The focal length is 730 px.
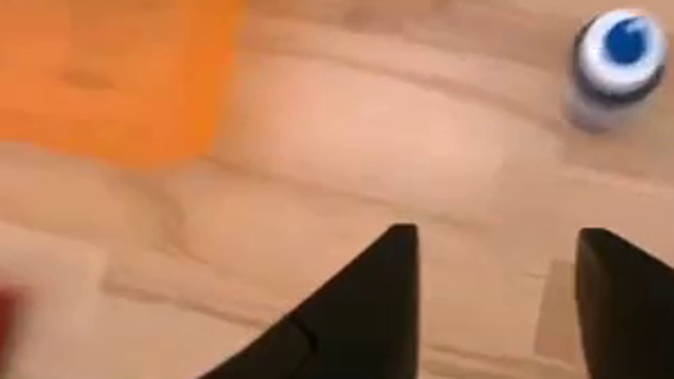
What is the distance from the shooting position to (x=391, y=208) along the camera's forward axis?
13.91 inches

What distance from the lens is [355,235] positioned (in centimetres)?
35.7

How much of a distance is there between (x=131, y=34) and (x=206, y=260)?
0.12m

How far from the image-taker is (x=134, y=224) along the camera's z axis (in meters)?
0.39

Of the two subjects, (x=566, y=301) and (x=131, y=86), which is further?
(x=131, y=86)

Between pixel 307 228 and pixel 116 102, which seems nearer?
pixel 307 228

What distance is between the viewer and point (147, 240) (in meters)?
0.38

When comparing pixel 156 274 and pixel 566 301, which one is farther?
pixel 156 274

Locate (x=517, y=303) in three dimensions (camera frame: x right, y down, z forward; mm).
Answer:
(83, 52, 335)

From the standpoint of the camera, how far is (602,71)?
0.25 metres

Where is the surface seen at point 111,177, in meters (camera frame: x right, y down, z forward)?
(-0.113, -0.007, 0.391)

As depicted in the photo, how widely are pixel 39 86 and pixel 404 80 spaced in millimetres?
195

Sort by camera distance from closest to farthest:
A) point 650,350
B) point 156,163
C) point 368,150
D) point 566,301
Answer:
1. point 650,350
2. point 566,301
3. point 368,150
4. point 156,163

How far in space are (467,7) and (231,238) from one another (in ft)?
0.53

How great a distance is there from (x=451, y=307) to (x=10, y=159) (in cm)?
24.2

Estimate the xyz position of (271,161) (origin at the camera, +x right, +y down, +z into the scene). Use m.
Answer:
(-0.031, -0.014, 0.370)

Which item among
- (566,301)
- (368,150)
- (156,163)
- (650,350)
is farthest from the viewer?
(156,163)

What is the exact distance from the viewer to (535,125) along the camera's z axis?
1.110 feet

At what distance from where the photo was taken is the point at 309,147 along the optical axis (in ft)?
1.20

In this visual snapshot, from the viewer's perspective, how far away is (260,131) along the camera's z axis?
372 millimetres

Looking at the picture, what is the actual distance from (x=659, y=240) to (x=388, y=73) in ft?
0.49

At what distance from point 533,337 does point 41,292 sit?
0.805 ft

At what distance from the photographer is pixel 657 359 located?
74 millimetres
